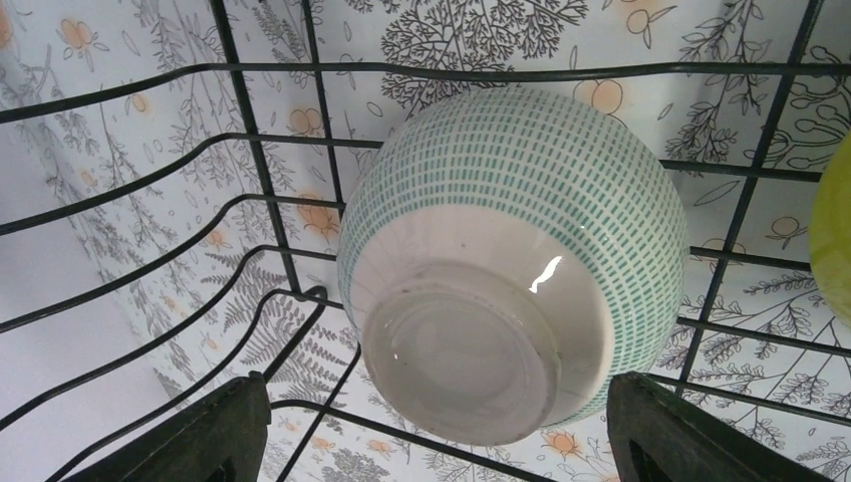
> Say which of the yellow-green bowl located at x=831, y=206 and the white bowl located at x=515, y=248 is closer to the gripper's fingertips.
the white bowl
